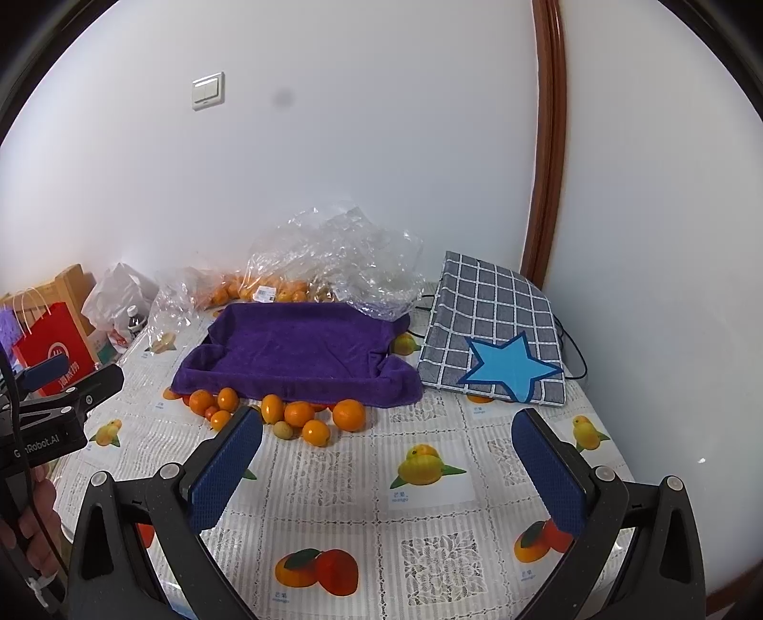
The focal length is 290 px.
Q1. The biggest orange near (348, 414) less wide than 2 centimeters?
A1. No

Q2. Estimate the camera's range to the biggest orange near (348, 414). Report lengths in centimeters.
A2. About 34.8 centimeters from the camera.

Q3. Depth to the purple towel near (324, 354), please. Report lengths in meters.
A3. The camera is 0.482 meters from the purple towel near (324, 354).

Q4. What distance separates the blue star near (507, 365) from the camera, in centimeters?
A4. Around 43.5 centimeters.

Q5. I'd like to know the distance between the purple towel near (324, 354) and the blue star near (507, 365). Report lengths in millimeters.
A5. Just about 299 millimeters.

